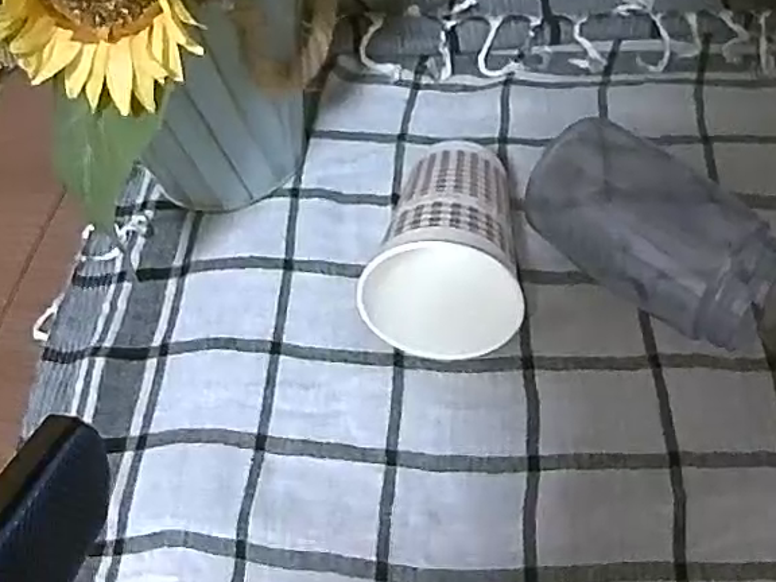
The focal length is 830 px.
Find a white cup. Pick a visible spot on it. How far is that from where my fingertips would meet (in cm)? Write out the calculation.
Where the fingertips would meet: pixel (444, 401), depth ≈ 13.1 cm
White cup: pixel (437, 290), depth ≈ 35.5 cm
Ahead = object depth − fingertip depth = 35.5 − 13.1 = 22.4 cm
Right of the fingertips ≈ -0.4 cm
Down from the fingertips ≈ 1.0 cm
Total distance = √(ahead² + right² + down²) = √(22.4² + (-0.4)² + 1.0²) = 22.4 cm
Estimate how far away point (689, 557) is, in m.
0.298
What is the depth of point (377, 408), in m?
0.362
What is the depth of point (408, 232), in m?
0.351
